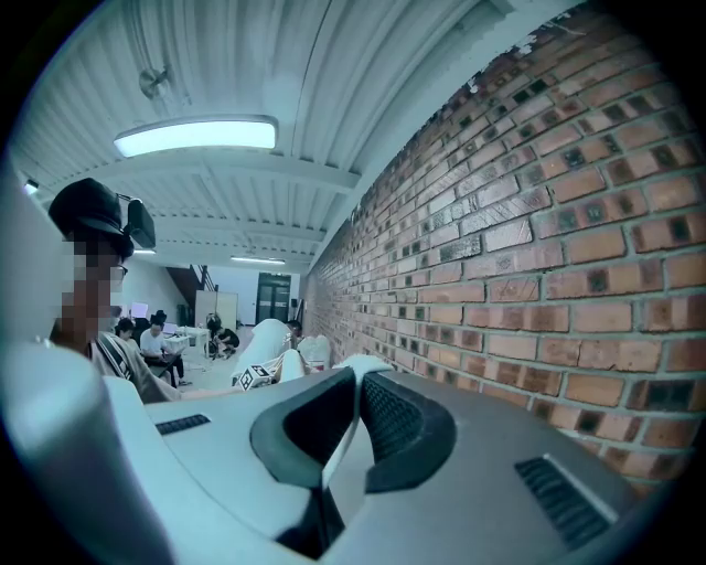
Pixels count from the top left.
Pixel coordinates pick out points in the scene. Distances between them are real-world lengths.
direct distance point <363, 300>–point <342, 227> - 0.91 metres
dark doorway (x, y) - <271, 295>
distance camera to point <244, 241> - 3.09 metres
